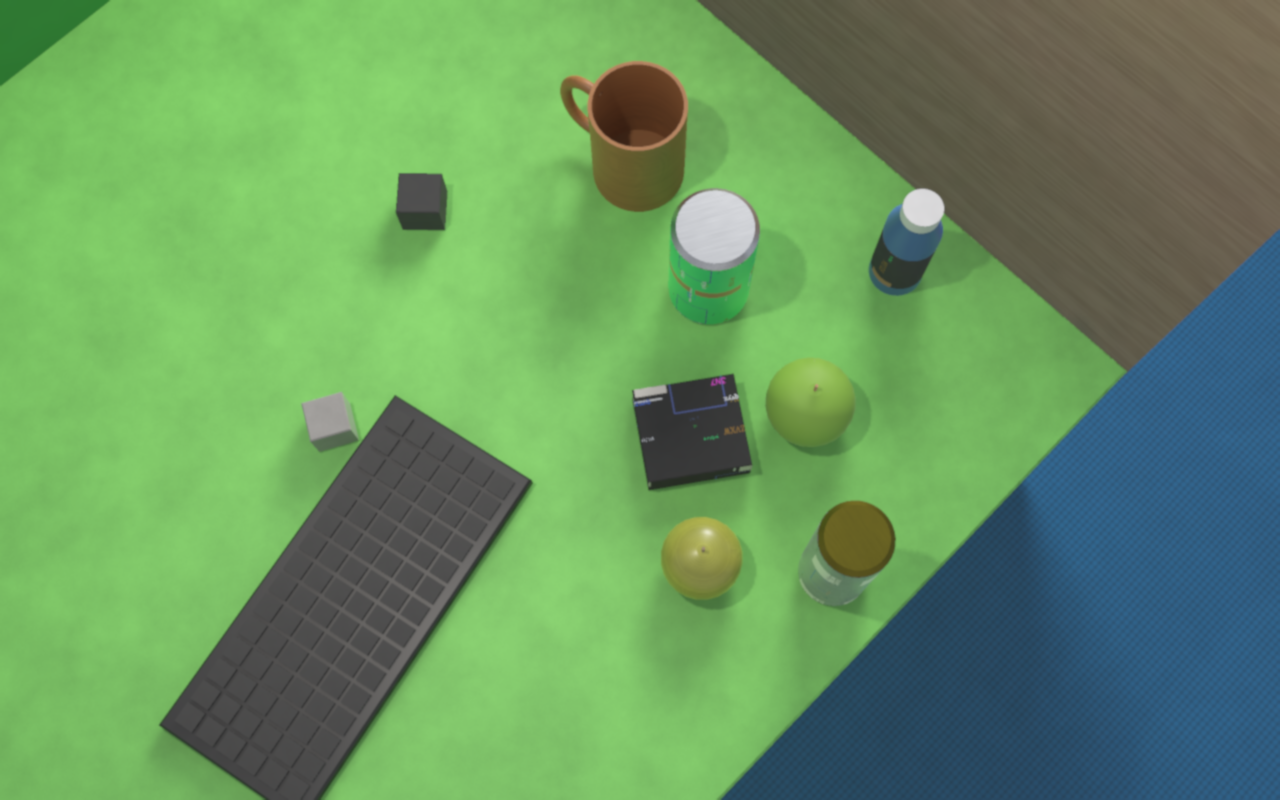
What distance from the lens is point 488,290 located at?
1.13 meters

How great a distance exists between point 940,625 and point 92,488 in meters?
1.23

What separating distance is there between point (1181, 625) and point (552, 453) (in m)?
1.22

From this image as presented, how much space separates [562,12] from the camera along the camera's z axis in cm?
120.2

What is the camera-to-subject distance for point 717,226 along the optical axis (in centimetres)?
100.9

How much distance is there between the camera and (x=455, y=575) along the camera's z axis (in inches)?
41.08

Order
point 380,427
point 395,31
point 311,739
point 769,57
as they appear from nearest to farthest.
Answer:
point 311,739
point 380,427
point 395,31
point 769,57

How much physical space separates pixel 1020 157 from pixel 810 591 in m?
0.57

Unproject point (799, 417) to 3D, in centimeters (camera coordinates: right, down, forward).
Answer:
(12.0, 1.3, 103.4)

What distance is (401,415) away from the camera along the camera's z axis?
3.536 feet

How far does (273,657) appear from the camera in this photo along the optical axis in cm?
102.6

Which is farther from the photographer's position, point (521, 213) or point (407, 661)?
point (521, 213)

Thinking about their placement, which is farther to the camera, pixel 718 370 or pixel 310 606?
pixel 718 370

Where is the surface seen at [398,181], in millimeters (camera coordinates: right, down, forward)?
(-196, -177, 1117)

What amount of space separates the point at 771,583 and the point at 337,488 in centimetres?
34.2

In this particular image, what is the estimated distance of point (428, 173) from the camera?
44.06 inches

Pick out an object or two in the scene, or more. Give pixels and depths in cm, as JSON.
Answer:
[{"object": "bottle", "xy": [907, 243], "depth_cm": 103.5}, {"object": "block", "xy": [421, 201], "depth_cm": 111.1}]

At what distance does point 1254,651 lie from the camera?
75.72 inches
